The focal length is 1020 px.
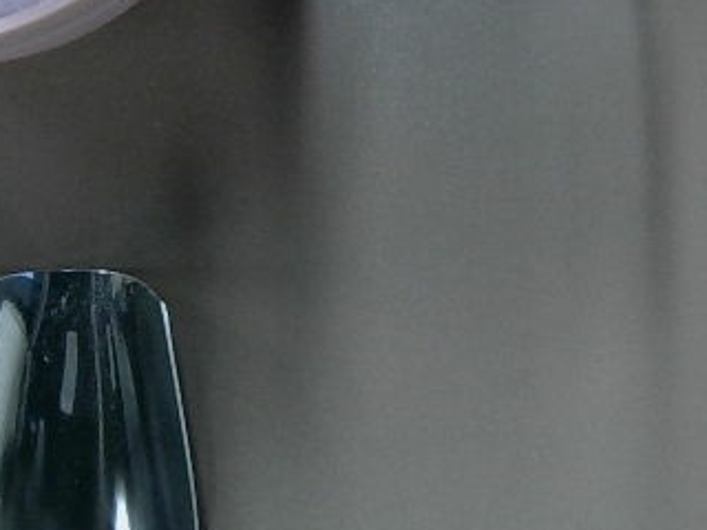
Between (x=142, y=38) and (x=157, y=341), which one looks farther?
(x=142, y=38)

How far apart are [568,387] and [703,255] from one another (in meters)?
0.066

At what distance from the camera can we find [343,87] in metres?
0.357

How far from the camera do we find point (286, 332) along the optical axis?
348 mm

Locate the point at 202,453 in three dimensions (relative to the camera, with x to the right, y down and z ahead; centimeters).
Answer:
(-5.1, 6.4, 34.3)

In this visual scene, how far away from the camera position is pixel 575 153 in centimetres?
35.4

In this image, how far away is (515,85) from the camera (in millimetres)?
357

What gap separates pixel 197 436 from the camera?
34.4 centimetres

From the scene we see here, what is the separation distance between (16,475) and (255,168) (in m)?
0.126

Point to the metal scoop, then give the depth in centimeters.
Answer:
(34, 528), 31.1 centimeters

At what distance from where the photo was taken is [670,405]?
1.129ft

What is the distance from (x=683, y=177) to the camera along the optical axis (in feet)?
1.157

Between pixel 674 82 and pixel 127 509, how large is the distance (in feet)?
0.764

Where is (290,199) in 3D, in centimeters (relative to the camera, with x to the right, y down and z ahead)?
(-2.1, -2.2, 35.2)

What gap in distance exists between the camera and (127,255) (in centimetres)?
35.0

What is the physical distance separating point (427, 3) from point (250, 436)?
0.526 feet
